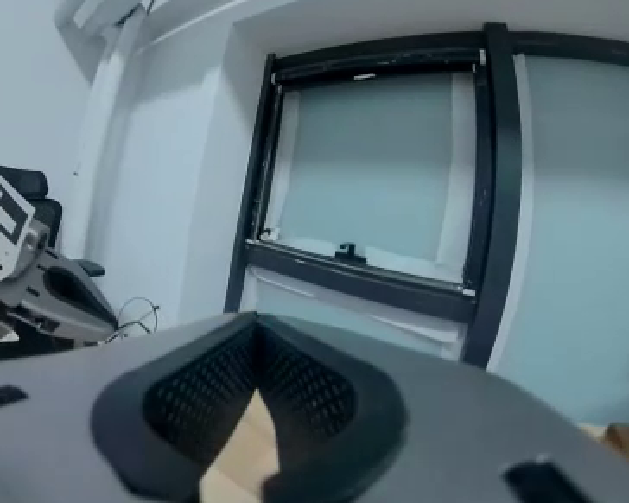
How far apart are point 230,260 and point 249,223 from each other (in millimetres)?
173

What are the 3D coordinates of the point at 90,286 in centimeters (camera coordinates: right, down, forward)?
(-23.8, 5.0, 22.7)

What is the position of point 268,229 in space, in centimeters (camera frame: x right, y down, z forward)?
(-19.4, -9.2, 110.1)

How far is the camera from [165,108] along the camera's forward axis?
90.6 cm

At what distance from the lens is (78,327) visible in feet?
0.616

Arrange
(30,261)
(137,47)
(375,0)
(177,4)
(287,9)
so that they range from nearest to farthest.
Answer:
(30,261) < (375,0) < (287,9) < (177,4) < (137,47)

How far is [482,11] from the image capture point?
55.7cm

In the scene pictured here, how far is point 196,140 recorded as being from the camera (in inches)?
31.95

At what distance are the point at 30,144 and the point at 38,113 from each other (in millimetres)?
187

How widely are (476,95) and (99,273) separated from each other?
1469 mm

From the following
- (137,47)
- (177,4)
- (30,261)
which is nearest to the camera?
(30,261)

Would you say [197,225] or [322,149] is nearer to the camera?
[197,225]

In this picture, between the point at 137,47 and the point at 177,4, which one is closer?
the point at 177,4

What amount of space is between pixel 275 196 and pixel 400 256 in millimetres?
554

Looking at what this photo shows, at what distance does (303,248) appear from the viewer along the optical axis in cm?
106.3

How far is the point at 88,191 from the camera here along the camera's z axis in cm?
93.1

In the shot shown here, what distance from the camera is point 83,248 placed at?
39.59 inches

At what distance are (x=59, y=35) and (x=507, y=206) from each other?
2.252 m

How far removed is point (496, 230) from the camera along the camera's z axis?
0.688 m

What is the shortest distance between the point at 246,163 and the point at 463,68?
897 millimetres

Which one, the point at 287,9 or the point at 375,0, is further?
the point at 287,9

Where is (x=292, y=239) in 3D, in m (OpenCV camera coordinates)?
(-0.088, -0.048, 1.084)

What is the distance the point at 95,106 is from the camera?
850mm
